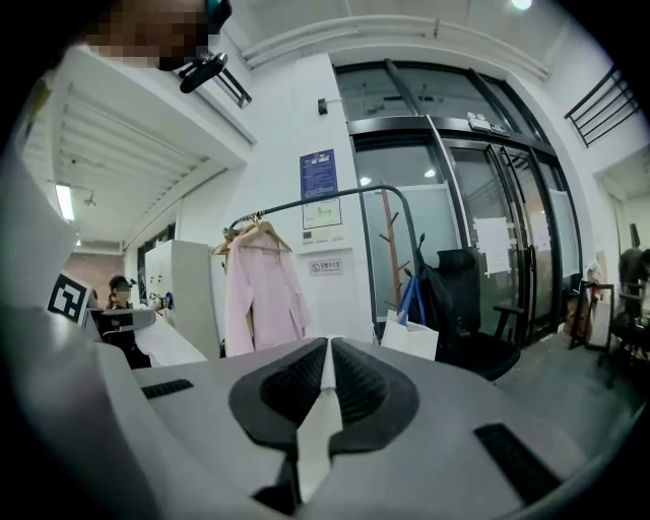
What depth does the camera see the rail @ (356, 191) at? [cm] The depth is 68.5 cm.
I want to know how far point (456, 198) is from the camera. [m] The depth is 1.161 m.
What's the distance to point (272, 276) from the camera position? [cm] Estimated at 77.9 cm.
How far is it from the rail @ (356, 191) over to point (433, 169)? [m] Looks like 1.348 m.
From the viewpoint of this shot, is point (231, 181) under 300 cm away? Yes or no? yes
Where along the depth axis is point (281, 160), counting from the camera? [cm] Looks like 122.2 cm.
